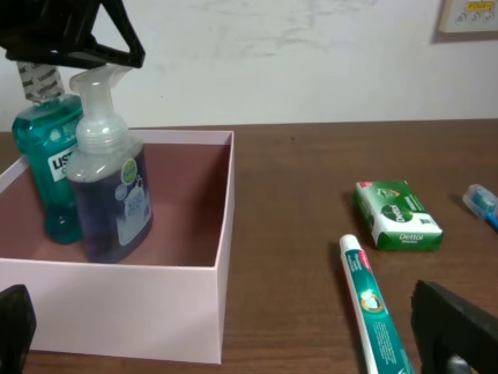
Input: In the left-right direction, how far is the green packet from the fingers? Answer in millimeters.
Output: 174 right
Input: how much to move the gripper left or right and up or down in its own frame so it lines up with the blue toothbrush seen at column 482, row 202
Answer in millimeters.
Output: 281 right, 123 down
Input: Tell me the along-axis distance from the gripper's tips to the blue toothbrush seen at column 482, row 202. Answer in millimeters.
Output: 270
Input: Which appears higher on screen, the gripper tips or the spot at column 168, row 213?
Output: the spot at column 168, row 213
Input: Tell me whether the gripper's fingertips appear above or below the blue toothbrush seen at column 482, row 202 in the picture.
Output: below
